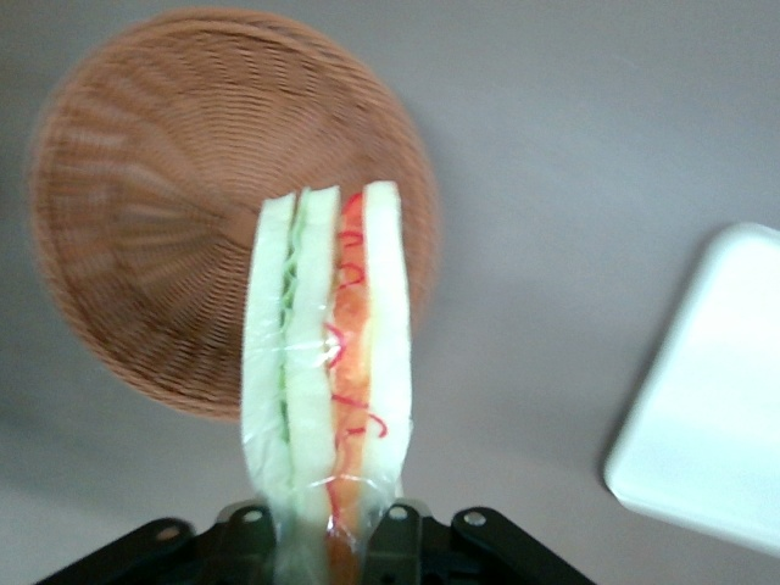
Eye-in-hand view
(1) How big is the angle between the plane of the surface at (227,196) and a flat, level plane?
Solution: about 0°
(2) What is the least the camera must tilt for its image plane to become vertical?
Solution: about 78°
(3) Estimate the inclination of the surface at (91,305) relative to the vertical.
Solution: about 34°
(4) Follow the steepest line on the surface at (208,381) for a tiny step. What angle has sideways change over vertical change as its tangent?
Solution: about 36°
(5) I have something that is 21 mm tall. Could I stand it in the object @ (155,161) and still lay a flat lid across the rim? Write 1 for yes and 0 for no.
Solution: 1
